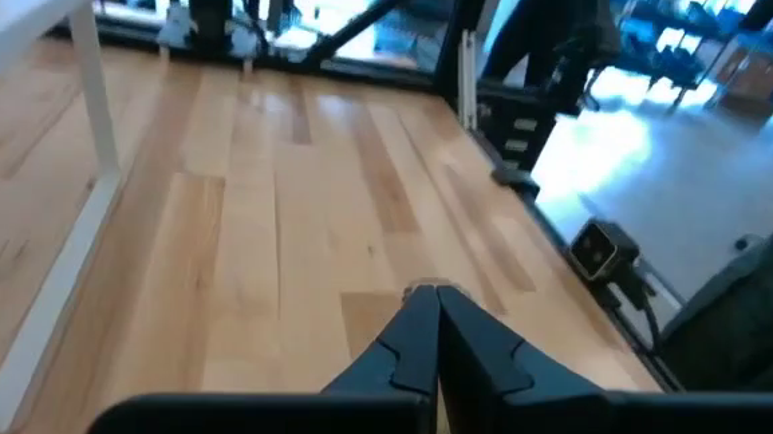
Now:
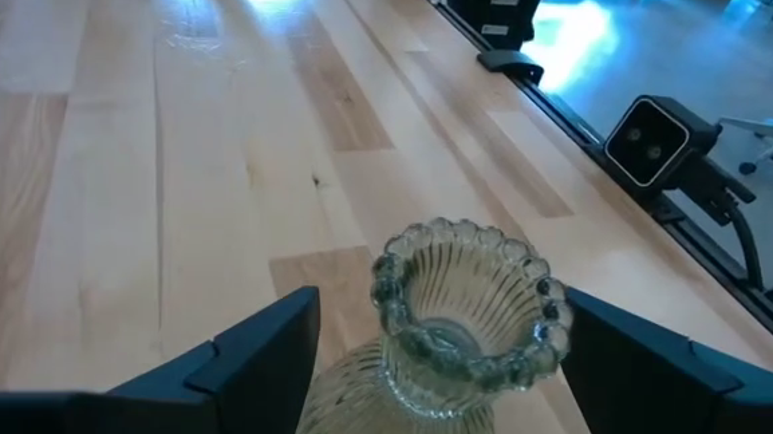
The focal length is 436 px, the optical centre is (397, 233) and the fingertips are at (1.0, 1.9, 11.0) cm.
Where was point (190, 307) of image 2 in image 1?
[295, 311]
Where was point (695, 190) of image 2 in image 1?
[624, 286]
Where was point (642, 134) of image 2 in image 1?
[591, 244]
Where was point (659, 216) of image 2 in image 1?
[604, 301]
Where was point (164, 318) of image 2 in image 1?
[280, 314]
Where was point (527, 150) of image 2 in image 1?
[514, 245]
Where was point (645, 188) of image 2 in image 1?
[591, 280]
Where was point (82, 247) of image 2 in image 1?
[237, 270]
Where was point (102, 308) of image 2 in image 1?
[248, 304]
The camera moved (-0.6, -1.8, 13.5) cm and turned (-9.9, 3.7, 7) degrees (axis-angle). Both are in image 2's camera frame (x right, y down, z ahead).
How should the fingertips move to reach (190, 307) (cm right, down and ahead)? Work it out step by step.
In image 1: (295, 311)
Lens distortion: small
Without the rotation = (295, 311) rotated by (9.9, -3.7, -7) degrees = (273, 249)
Disparity in x = 273 - 190 = 83 px
Pixels from centre = 273 - 397 = -124 px
Depth = (focal length * move right - pixels from centre * move ahead) / disparity = (436 * (-0.6) - (-124) * 13.5) / 83 = (-261.6 - (-1674)) / 83 = 1412.4 / 83 = 17.0 cm
Right of the camera = (x - centre x) * depth / focal length = (190 - 397) * 17.0 / 436 = -8.1 cm
Down from the camera = (y - centre y) * depth / focal length = (307 - 233) * 17.0 / 436 = 2.9 cm
Offset = (right, down, depth) - fingertips = (-8.1, 2.9, 17.0) - (1.0, 1.9, 11.0) = (-9.1, 1.0, 6.0) cm
Is that point where the fingertips would close? no
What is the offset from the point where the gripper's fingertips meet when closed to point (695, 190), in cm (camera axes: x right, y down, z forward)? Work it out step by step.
In image 1: (624, 286)
Lens distortion: small
Without the rotation = (624, 286) rotated by (9.9, -3.7, -7) degrees = (589, 185)
Disparity in x = 589 - 695 = -106 px
Pixels from centre = 589 - 397 = 192 px
Depth = (focal length * move right - pixels from centre * move ahead) / disparity = (436 * (-0.6) - 192 * 13.5) / (-106) = (-261.6 - 2592) / (-106) = -2853.6 / (-106) = 26.9 cm
Right of the camera ~ 18.6 cm
Down from the camera ~ -2.7 cm
Offset = (right, down, depth) - fingertips = (18.6, -2.7, 26.9) - (1.0, 1.9, 11.0) = (17.6, -4.6, 15.9) cm
Is that point where the fingertips would close? no
